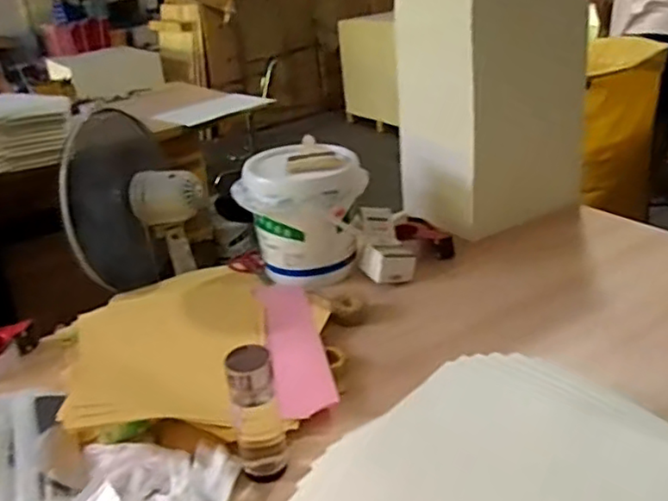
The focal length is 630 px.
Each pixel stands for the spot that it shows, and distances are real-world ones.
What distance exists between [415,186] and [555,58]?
42.6 cm

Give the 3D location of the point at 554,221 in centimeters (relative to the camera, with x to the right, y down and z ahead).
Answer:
(52.7, -7.3, 154.1)

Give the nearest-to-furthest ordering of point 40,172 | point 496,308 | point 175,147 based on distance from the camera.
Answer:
point 496,308 → point 40,172 → point 175,147

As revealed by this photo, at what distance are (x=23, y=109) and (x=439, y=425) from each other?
2000 millimetres

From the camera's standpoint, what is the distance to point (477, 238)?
1.48m

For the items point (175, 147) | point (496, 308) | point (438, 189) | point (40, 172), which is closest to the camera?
point (496, 308)

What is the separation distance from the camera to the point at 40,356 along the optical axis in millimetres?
1207

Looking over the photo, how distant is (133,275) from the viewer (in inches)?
59.70

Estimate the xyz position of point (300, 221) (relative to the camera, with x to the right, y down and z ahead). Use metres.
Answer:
(-0.068, -0.061, 1.271)

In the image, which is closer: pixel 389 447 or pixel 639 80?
pixel 389 447

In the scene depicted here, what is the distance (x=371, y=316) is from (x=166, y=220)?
0.53m

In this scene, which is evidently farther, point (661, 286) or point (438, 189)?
point (438, 189)

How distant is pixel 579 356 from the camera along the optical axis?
1097 millimetres

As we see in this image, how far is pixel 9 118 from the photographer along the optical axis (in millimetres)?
2194

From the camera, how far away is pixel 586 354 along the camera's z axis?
1.10m

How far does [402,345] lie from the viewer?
1141 mm

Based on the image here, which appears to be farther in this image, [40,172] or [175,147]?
[175,147]

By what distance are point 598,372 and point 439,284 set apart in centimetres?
35.8

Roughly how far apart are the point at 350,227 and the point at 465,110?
1.175 ft

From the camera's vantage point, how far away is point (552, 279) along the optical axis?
131.9cm

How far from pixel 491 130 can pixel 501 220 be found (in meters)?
0.23

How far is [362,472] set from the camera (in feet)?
2.55

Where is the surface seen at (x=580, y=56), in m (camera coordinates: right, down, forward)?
(0.565, -0.447, 1.454)
